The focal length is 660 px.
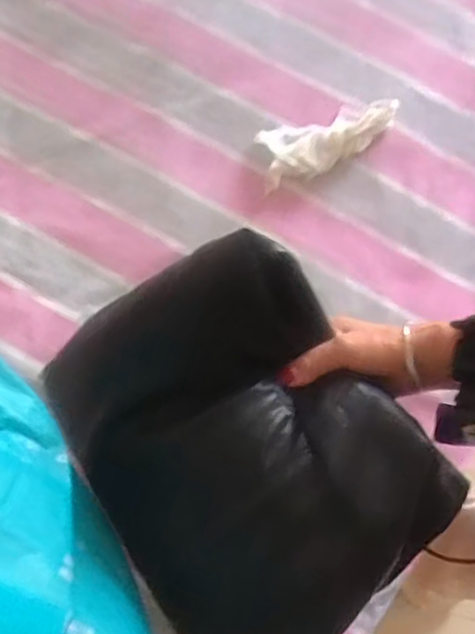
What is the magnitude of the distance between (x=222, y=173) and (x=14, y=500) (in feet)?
1.560

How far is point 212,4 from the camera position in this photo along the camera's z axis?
0.863 meters

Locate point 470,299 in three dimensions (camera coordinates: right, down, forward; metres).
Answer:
(0.257, -0.018, 0.758)

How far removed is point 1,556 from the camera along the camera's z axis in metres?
0.370

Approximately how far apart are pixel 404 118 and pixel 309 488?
1.624ft

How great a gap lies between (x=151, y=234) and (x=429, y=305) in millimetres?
322

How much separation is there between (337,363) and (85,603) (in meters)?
0.270

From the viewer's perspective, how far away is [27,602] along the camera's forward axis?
0.361 metres

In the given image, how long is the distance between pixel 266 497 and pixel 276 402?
0.077m

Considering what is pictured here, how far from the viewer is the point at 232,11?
85.9 cm

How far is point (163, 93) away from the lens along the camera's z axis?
0.808 meters

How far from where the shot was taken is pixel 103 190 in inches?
30.14

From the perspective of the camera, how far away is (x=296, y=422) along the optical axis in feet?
1.744

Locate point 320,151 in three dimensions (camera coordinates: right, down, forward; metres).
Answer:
(0.092, -0.185, 0.772)

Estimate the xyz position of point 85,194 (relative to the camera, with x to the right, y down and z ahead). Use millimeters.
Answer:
(-175, -140, 766)

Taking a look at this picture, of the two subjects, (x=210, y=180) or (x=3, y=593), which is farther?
(x=210, y=180)

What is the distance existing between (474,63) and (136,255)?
18.99 inches

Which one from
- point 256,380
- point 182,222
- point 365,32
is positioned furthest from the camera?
point 365,32

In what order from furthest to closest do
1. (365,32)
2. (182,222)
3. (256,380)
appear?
(365,32) → (182,222) → (256,380)

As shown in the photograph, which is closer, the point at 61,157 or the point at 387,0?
the point at 61,157

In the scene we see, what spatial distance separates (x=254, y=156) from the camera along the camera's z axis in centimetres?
79.1

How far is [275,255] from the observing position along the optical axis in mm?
508
